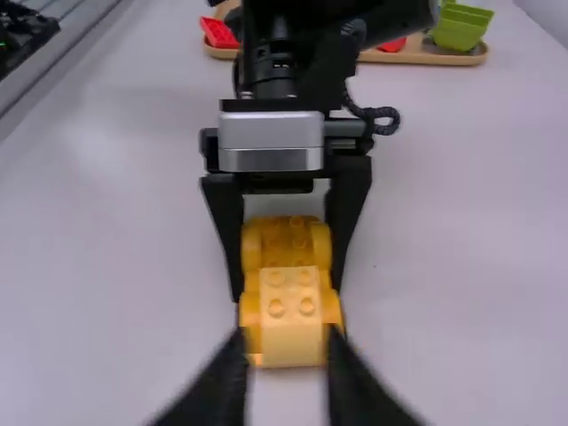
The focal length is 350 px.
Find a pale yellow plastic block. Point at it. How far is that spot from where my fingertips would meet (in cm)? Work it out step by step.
Where the fingertips would meet: at (287, 344), depth ≈ 9.5 cm
Pale yellow plastic block: at (290, 296), depth ≈ 18.6 cm
Ahead = object depth − fingertip depth = 18.6 − 9.5 = 9.1 cm
Right of the fingertips ≈ 0.2 cm
Down from the fingertips ≈ 0.8 cm
Distance = √(ahead² + right² + down²) = √(9.1² + 0.2² + 0.8²) = 9.1 cm
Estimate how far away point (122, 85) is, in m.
0.408
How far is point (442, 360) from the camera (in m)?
0.203
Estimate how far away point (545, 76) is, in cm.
43.2
